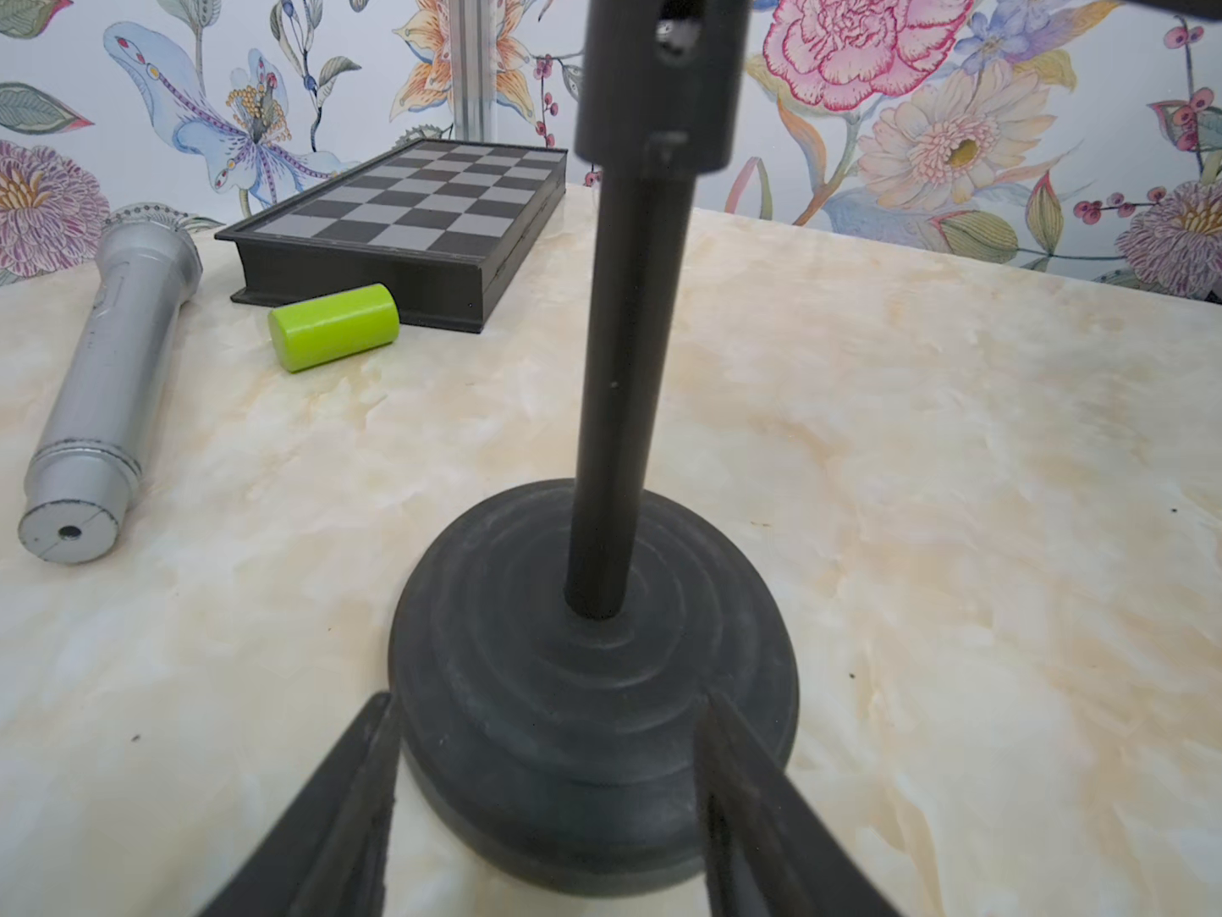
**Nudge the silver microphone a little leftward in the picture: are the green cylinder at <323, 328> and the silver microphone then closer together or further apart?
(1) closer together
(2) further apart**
2

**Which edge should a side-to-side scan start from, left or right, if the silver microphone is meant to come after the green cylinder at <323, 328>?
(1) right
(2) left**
1

